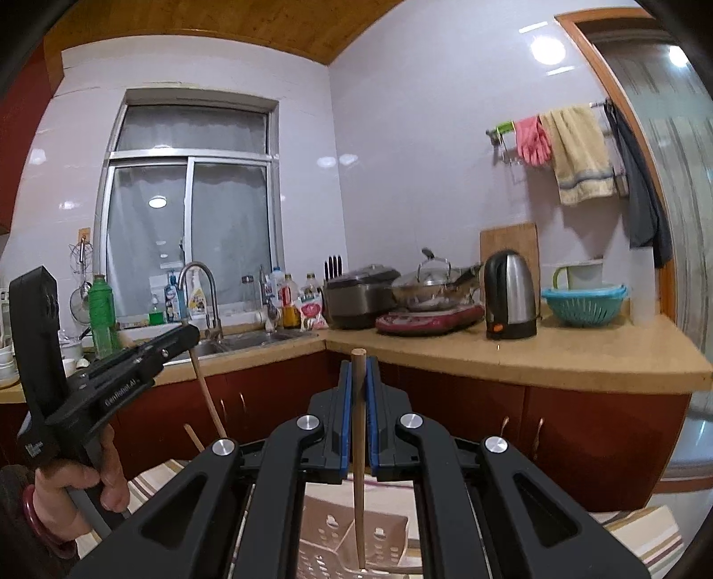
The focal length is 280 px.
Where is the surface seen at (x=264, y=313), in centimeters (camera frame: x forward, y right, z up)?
(131.8, -47.3, -6.4)

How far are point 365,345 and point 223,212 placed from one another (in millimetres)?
1240

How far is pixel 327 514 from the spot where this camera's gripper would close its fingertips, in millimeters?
234

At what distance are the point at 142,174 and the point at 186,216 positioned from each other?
0.45 meters

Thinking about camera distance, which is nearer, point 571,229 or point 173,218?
point 571,229

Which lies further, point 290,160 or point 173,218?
point 290,160

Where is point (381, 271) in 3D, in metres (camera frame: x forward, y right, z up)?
(1.129, 0.097, 0.119)

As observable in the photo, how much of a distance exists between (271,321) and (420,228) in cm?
87.2

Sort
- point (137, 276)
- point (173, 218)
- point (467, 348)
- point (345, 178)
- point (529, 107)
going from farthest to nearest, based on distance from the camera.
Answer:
point (345, 178) → point (173, 218) → point (137, 276) → point (529, 107) → point (467, 348)

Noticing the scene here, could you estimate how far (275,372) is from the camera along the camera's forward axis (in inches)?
34.32

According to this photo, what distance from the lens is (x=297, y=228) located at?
1576mm

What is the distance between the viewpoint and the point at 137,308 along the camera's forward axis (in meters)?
1.11

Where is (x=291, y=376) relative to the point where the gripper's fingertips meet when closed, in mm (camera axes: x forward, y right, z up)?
(777, -234, -228)

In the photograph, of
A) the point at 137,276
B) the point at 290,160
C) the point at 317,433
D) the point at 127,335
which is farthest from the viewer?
the point at 290,160

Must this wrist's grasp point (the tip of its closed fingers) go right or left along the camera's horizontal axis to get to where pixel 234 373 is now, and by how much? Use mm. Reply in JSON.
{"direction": "left", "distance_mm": 392}

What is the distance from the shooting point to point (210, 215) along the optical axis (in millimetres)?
1390

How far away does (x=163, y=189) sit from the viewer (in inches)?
47.04

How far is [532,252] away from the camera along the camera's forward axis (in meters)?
0.85

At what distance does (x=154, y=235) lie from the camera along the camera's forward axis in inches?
46.61

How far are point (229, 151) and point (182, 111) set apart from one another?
555 mm

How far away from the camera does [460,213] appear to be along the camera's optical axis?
3.649 feet

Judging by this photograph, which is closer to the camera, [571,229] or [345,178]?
[571,229]

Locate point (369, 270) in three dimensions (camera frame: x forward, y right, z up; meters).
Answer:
(1.155, 0.049, 0.129)

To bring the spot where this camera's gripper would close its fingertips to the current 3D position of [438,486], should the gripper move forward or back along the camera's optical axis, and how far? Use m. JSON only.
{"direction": "back", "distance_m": 0.080}

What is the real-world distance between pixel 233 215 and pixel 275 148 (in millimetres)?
522

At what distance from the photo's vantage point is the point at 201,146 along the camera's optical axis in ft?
4.44

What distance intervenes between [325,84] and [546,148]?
1866mm
